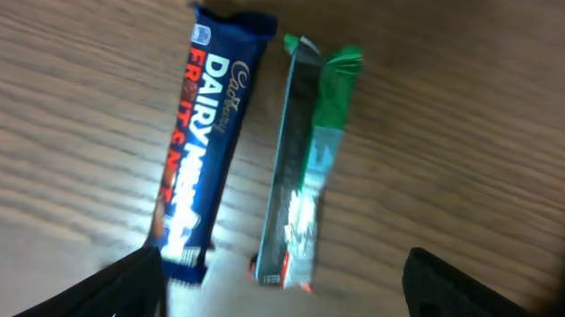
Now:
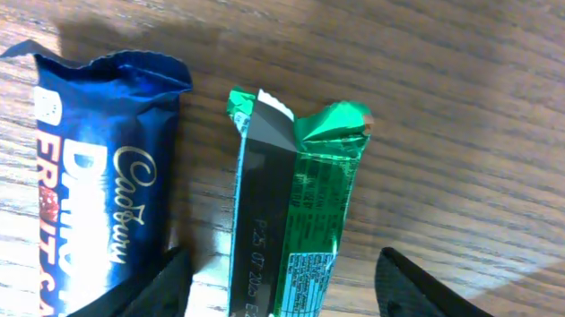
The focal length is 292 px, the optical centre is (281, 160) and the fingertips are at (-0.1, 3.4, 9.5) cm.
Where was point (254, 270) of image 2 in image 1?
[293, 137]
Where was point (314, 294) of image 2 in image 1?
[327, 155]
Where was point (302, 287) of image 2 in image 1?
[320, 150]
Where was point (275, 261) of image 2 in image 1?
[306, 131]
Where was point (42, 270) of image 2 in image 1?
[177, 131]
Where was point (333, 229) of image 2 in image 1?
[340, 114]
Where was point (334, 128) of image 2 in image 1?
[343, 59]
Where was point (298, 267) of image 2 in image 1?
[319, 136]
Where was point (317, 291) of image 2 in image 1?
[328, 154]
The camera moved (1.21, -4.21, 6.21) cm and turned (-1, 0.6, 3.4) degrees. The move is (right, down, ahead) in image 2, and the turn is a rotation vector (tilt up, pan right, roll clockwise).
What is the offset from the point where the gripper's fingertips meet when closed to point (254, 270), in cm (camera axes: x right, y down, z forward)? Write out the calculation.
In image 1: (293, 137)
Lens distortion: small
With the camera's turn undone = (293, 137) rotated by (1, -0.6, -3.4) degrees = (288, 131)
Disparity in y = 131 − 270 = -139 px
Pixels from centre = 131 − 160 = -29 px
Depth = (focal length × move down − pixels from centre × move ahead) ÷ disparity = (292 × (-4.21) − (-29) × 6.21) ÷ (-139) = (-1229.32 − (-180.09)) ÷ (-139) = -1049.23 ÷ (-139) = 7.5 cm
Right of the camera = (x − centre x) × depth ÷ focal length = (254 − 281) × 7.5 ÷ 292 = -0.7 cm
Down from the camera = (y − centre y) × depth ÷ focal length = (270 − 160) × 7.5 ÷ 292 = 2.8 cm
From the fingertips = (right, down, depth) − fingertips = (-0.7, 2.8, 7.5) − (-0.1, 3.4, 9.5) = (-0.6, -0.6, -2.0) cm
Between the fingers? maybe
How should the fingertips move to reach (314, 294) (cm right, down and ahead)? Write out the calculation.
In image 1: (327, 155)
Lens distortion: small
With the camera's turn undone = (327, 155) rotated by (1, -0.6, -3.4) degrees = (323, 147)
Disparity in y = 147 − 294 = -147 px
Pixels from centre = 147 − 160 = -13 px
Depth = (focal length × move down − pixels from centre × move ahead) ÷ disparity = (292 × (-4.21) − (-13) × 6.21) ÷ (-147) = (-1229.32 − (-80.73)) ÷ (-147) = -1148.59 ÷ (-147) = 7.8 cm
Right of the camera = (x − centre x) × depth ÷ focal length = (314 − 281) × 7.8 ÷ 292 = 0.9 cm
Down from the camera = (y − centre y) × depth ÷ focal length = (294 − 160) × 7.8 ÷ 292 = 3.6 cm
From the fingertips = (right, down, depth) − fingertips = (0.9, 3.6, 7.8) − (-0.1, 3.4, 9.5) = (1.0, 0.2, -1.7) cm
Between the fingers? yes
